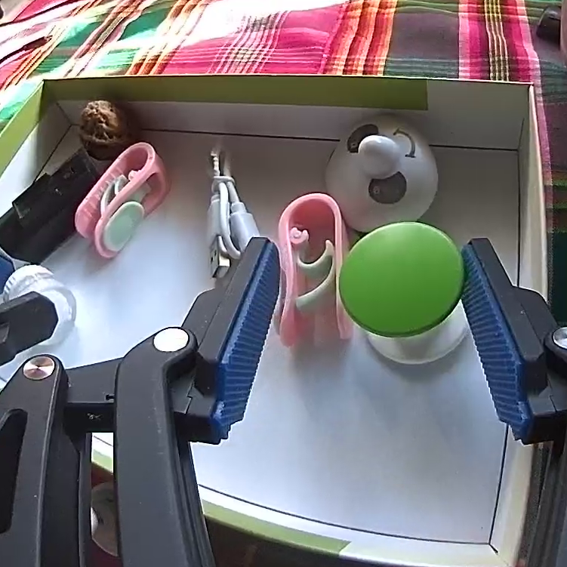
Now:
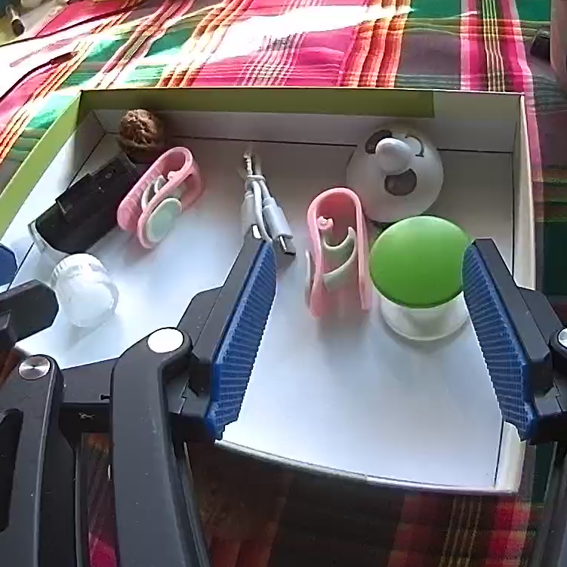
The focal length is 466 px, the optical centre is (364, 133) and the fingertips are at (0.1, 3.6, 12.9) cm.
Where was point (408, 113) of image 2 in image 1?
[397, 105]
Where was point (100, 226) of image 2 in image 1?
[58, 231]
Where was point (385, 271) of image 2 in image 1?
[368, 290]
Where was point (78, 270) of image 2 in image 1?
[31, 282]
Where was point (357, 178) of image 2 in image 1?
[337, 181]
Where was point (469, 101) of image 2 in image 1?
[468, 91]
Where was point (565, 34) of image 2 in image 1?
out of view
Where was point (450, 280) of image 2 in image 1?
[443, 299]
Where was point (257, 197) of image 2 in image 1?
[223, 202]
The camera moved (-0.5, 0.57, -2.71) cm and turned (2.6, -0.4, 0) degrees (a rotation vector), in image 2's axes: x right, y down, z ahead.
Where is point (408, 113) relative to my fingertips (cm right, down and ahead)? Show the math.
Match in image 1: (397, 105)
Lens distortion: small
With the camera's turn undone = (397, 105) rotated by (-2.6, 0.4, 0) degrees = (400, 126)
Parallax in y = 126 - 113 = 13 px
Pixels from centre = 126 - 133 = -7 px
Depth = (focal length × move down - pixels from centre × move ahead) / parallax = (466 × 0.57 - (-7) × (-2.71)) / 13 = (265.62 - 18.97) / 13 = 246.65 / 13 = 19.0 cm
Right of the camera = (x - centre x) × depth / focal length = (408 - 364) × 19.0 / 466 = 1.8 cm
Down from the camera = (y - centre y) × depth / focal length = (113 - 133) × 19.0 / 466 = -0.8 cm
From the fingertips = (right, down, depth) - fingertips = (1.8, -0.8, 19.0) - (0.1, 3.6, 12.9) = (1.7, -4.4, 6.1) cm
Is that point where the fingertips would close? no
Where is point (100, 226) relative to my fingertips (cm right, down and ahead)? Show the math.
Match in image 1: (58, 231)
Lens distortion: too large to triangulate
Depth by eye ≈ 19.5 cm
Right of the camera ≈ -12.7 cm
Down from the camera ≈ 4.5 cm
From the fingertips = (right, down, depth) - fingertips = (-12.7, 4.5, 19.5) - (0.1, 3.6, 12.9) = (-12.8, 0.9, 6.6) cm
Is that point where the fingertips would close? no
